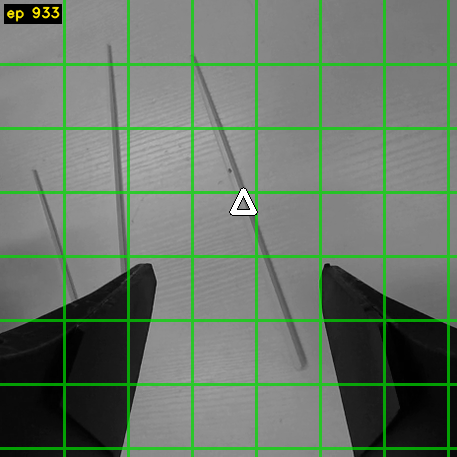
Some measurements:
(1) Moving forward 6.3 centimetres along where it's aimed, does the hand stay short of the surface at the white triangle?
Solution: yes
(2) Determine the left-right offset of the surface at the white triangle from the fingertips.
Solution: right 0.5 centimetres
